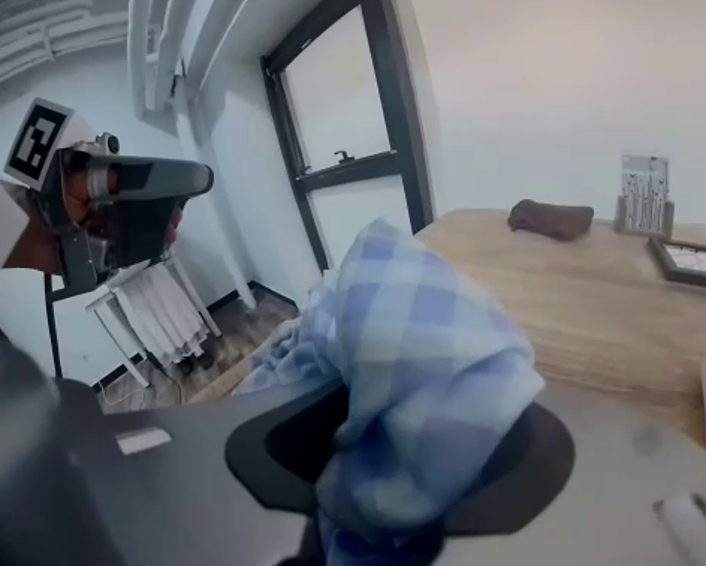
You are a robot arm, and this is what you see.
(1) I'm wondering how far the dark pouch at <552, 219> is from pixel <370, 119>. Tell me briefly.
Solution: approx 92.0 cm
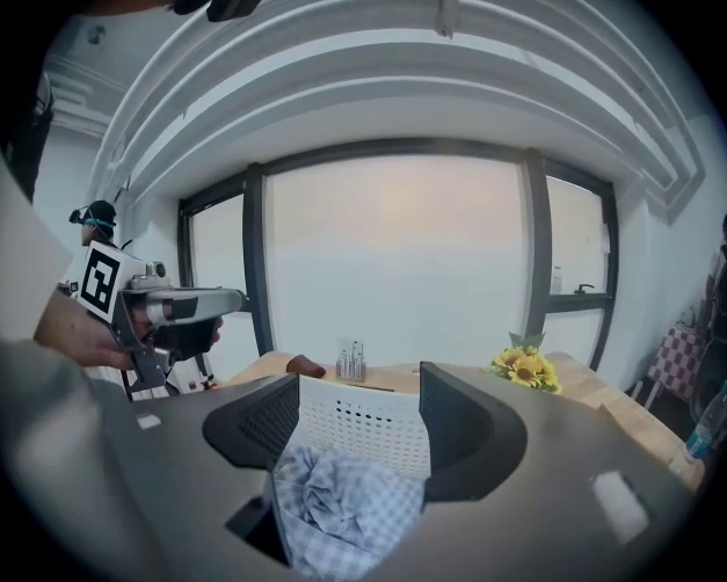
(2) I'm wondering how far pixel <251, 354> is from pixel <477, 312>. Tell me briefly.
Solution: approx 154.0 cm
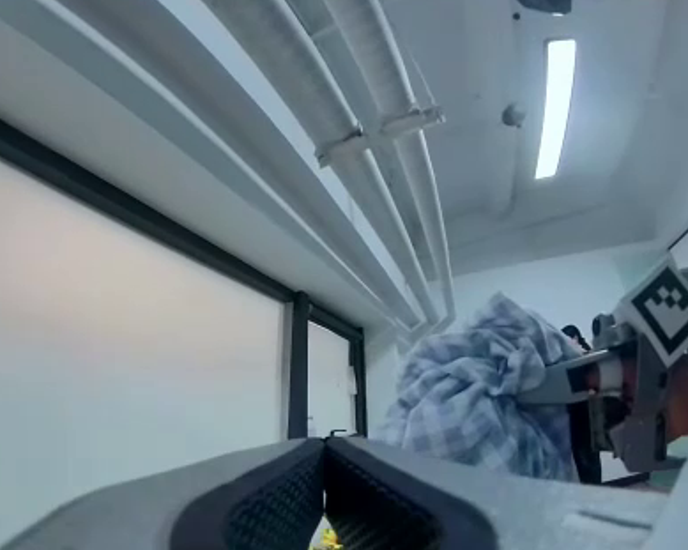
(3) I'm wondering how far the cloth at <476, 388> is from pixel <434, 133>. Tell me briefly.
Solution: approx 241.8 cm
